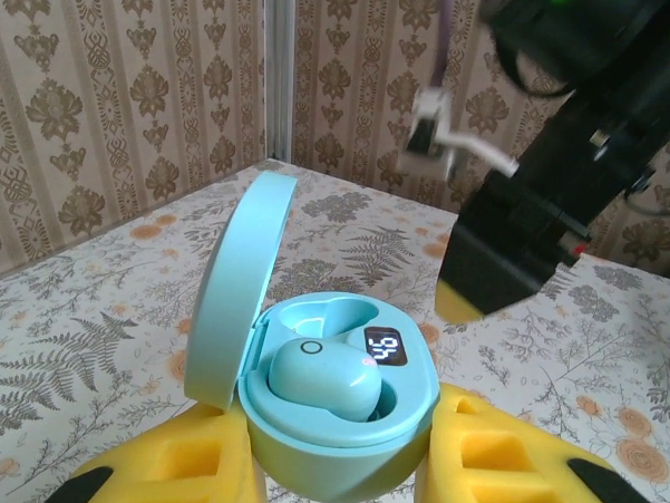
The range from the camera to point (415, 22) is 69.0 cm.
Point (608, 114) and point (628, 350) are 35.5 cm apart.
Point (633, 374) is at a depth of 44.5 cm.
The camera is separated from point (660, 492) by 34.0 cm.
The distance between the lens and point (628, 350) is 47.4 cm.
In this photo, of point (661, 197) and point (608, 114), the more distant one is point (661, 197).
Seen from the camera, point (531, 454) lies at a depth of 6.4 cm.
